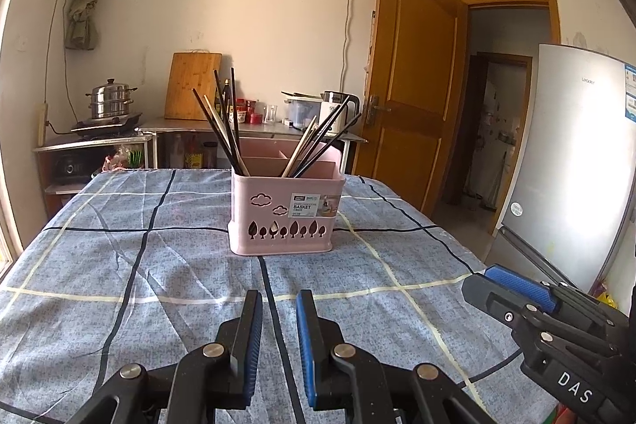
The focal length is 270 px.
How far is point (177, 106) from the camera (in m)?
1.466
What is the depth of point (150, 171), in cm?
63.1
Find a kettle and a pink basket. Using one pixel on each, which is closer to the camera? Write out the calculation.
Kettle: at (330, 98), depth ≈ 129.9 cm
Pink basket: at (279, 216), depth ≈ 35.6 cm
Depths: 35.6 < 129.9
Closer: pink basket
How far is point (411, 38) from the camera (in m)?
1.229
